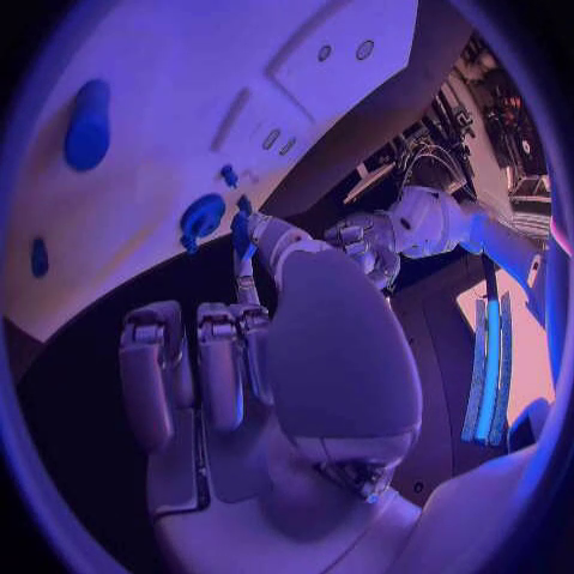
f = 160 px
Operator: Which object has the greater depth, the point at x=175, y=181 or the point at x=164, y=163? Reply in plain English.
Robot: Comparing the point at x=175, y=181 with the point at x=164, y=163, the object at greater depth is the point at x=175, y=181.
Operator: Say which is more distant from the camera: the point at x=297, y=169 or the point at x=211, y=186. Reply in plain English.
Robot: Of the point at x=297, y=169 and the point at x=211, y=186, the one farther from the camera is the point at x=297, y=169.
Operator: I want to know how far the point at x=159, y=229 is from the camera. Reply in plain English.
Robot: The camera is separated from the point at x=159, y=229 by 141 mm.
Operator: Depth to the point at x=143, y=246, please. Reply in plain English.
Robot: The point at x=143, y=246 lies at roughly 135 mm from the camera.
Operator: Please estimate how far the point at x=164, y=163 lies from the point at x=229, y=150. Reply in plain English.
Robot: Measured point to point, the point at x=164, y=163 and the point at x=229, y=150 are 58 mm apart.
